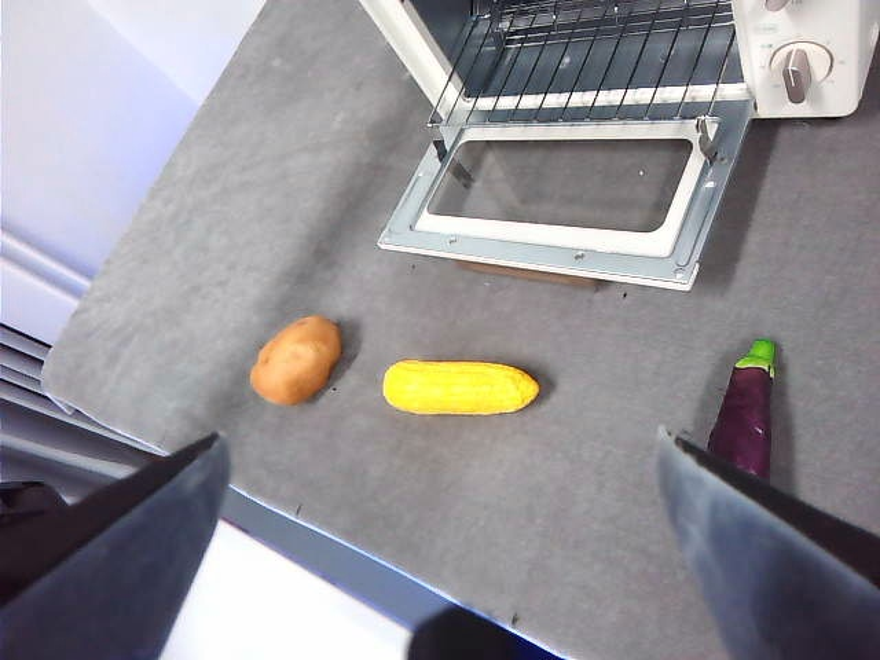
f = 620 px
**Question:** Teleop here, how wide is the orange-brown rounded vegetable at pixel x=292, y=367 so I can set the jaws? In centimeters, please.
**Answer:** The orange-brown rounded vegetable at pixel x=292, y=367: about 6.3 centimeters.

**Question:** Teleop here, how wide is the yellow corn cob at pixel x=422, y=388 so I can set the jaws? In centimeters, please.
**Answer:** The yellow corn cob at pixel x=422, y=388: about 3.9 centimeters.

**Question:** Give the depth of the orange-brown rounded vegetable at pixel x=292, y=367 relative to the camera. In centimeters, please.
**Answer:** It's about 55.4 centimeters away.

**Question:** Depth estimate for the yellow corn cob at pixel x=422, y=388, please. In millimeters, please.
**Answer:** About 485 millimeters from the camera.

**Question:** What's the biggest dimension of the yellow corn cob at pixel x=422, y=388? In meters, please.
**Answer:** Approximately 0.127 meters.

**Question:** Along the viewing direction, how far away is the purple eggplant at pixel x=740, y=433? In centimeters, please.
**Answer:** It's roughly 36.6 centimeters from the lens.

